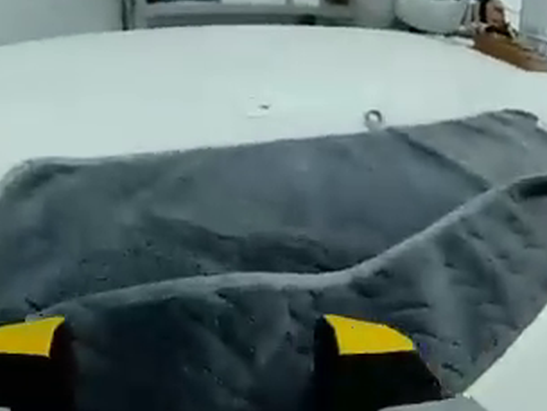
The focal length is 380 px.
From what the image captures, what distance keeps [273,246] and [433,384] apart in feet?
0.451

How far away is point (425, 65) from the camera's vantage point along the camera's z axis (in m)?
0.736

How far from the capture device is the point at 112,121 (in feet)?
1.128

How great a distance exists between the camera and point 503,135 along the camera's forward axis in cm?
41.1

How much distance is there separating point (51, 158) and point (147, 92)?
201mm

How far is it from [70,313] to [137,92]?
347mm

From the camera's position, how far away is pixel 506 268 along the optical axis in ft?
0.676

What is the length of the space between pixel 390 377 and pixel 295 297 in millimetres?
81

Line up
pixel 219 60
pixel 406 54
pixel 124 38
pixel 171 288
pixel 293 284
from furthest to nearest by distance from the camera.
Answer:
1. pixel 406 54
2. pixel 124 38
3. pixel 219 60
4. pixel 293 284
5. pixel 171 288

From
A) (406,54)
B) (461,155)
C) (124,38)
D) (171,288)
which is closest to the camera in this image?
(171,288)

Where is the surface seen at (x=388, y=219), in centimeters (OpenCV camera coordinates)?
(7.7, 1.1, 24.6)

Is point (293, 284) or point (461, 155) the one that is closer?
point (293, 284)

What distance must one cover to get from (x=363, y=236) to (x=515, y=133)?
1.140ft

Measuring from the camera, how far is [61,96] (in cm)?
39.6

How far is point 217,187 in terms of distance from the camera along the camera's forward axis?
0.253 m

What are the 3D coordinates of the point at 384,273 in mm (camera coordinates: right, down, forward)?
(60, 37, 195)

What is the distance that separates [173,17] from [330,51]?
1.894m

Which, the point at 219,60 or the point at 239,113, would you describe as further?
the point at 219,60

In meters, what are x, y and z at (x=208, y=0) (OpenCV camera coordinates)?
(-0.340, -1.192, 1.973)

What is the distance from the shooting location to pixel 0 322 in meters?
0.134

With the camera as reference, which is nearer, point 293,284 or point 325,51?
point 293,284

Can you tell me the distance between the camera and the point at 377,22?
1.556 meters

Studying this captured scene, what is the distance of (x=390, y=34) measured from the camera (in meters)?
1.092
